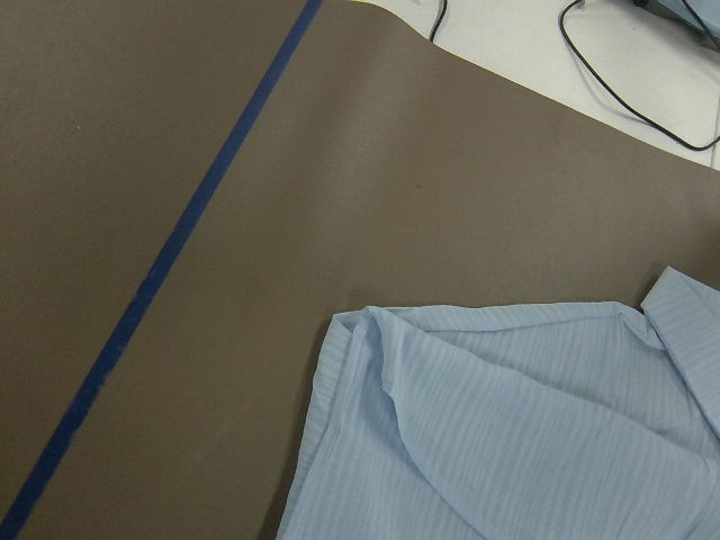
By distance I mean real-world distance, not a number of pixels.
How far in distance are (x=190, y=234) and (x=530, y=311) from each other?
0.699ft

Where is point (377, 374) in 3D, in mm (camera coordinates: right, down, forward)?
(10, 58, 299)

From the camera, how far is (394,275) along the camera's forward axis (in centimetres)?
32.2

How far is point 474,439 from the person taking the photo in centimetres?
29.8

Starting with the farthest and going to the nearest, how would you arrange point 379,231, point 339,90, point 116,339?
point 339,90 → point 379,231 → point 116,339

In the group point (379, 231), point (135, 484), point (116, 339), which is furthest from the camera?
point (379, 231)

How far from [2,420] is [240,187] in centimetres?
17.4

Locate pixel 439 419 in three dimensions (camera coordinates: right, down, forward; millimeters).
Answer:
(45, 83, 297)

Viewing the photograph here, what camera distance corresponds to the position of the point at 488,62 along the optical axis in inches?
20.78

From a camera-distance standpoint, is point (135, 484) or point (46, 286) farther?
point (46, 286)

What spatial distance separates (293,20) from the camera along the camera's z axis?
37.0cm

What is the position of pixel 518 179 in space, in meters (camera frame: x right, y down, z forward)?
(0.109, -0.065, 0.362)

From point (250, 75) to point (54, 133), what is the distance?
0.409 feet

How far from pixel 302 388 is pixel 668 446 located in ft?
0.74

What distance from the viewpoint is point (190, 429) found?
271 millimetres

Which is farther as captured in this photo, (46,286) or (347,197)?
(347,197)

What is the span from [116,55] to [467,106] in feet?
0.78

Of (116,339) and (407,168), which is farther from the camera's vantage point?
(407,168)

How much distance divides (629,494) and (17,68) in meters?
0.45

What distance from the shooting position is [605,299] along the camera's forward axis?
34.5 cm

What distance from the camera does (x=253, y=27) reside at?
36.2 centimetres

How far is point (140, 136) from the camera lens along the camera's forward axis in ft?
1.05

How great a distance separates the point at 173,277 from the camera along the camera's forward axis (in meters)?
0.30
